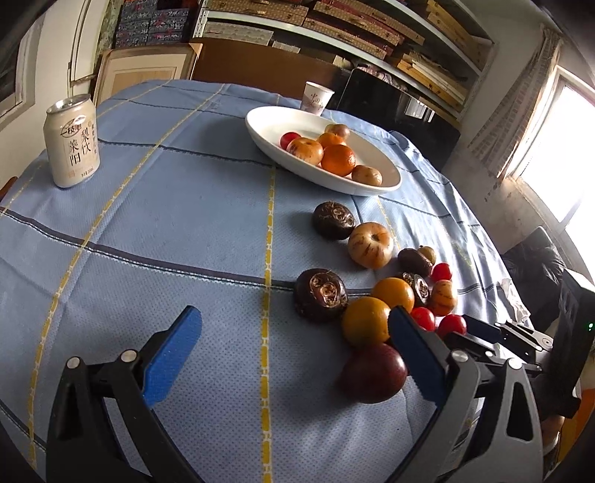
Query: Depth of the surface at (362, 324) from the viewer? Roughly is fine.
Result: The surface at (362, 324) lies at roughly 5 in from the camera.
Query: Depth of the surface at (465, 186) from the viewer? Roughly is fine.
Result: The surface at (465, 186) lies at roughly 51 in from the camera.
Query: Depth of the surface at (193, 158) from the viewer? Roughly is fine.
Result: The surface at (193, 158) lies at roughly 9 in from the camera.
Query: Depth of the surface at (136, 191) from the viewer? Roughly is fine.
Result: The surface at (136, 191) lies at roughly 7 in from the camera.
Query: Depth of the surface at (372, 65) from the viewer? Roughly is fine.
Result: The surface at (372, 65) lies at roughly 42 in from the camera.
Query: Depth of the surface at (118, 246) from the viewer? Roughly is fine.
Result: The surface at (118, 246) lies at roughly 6 in from the camera.
